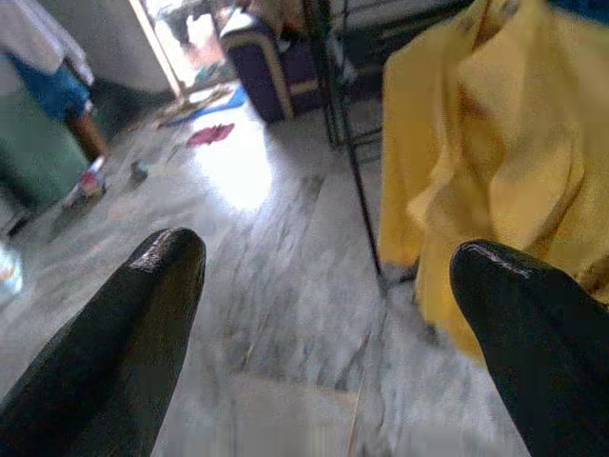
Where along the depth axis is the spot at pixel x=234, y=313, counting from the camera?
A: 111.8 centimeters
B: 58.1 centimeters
A
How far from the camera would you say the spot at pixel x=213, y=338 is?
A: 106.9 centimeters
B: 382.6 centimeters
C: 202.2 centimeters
A
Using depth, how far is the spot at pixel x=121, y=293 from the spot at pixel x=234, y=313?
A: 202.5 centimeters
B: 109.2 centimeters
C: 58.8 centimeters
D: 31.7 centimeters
B
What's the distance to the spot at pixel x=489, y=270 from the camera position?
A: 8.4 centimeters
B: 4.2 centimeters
A
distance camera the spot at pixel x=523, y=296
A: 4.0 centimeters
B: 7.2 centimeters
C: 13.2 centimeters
B
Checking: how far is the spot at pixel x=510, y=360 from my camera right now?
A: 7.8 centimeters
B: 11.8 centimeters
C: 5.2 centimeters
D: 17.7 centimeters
A
